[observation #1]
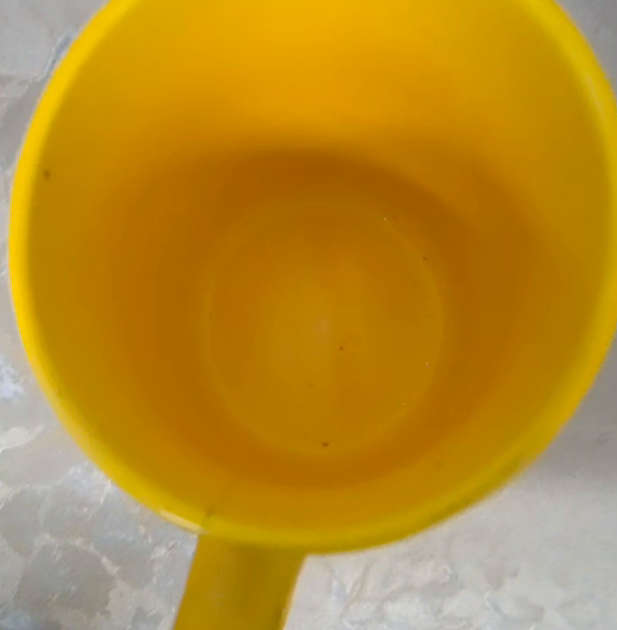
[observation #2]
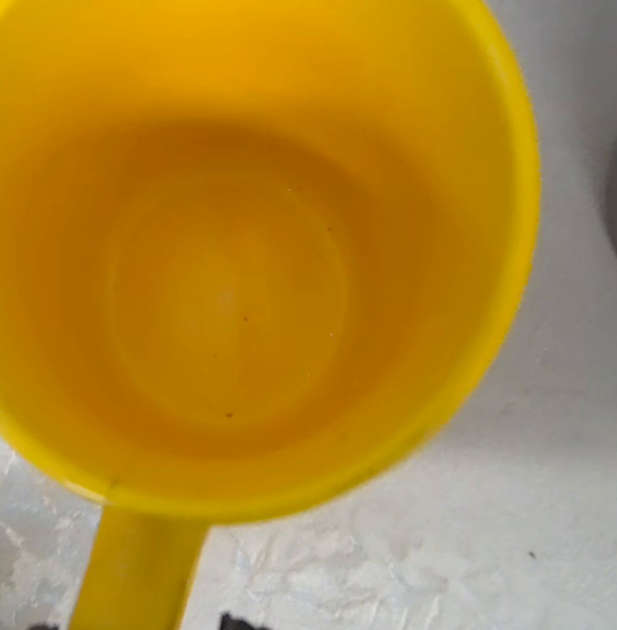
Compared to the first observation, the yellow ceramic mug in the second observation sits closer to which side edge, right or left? Left
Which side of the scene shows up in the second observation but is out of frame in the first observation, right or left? Right
